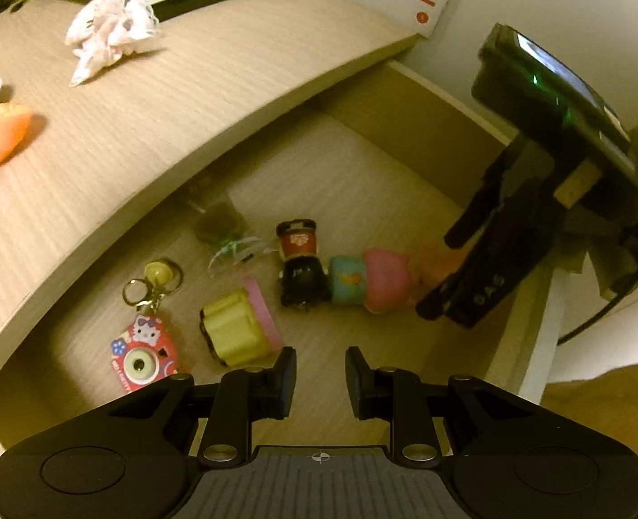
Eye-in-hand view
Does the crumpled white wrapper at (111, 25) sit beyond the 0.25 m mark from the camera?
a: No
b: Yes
a: No

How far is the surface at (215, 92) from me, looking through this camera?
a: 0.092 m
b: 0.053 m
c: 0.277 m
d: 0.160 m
d: 0.160 m

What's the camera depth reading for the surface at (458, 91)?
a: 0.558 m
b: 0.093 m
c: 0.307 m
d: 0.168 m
c: 0.307 m

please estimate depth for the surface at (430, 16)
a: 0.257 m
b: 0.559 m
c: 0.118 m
a: 0.257 m

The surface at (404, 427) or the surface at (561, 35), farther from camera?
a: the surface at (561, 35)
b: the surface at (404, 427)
a: the surface at (561, 35)

